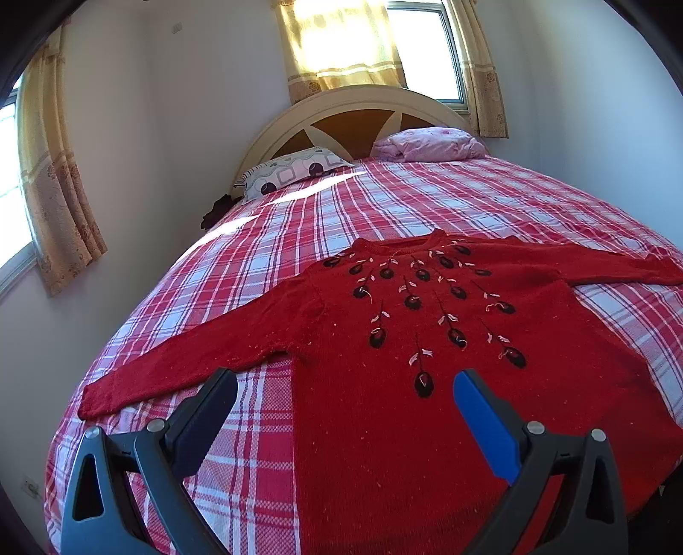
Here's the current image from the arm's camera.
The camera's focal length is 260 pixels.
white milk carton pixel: no white milk carton visible
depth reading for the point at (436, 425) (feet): 0.6
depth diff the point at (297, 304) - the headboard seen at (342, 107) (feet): -3.4
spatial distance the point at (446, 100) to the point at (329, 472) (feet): 7.2
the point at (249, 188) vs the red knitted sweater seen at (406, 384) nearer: red knitted sweater seen at (406, 384)
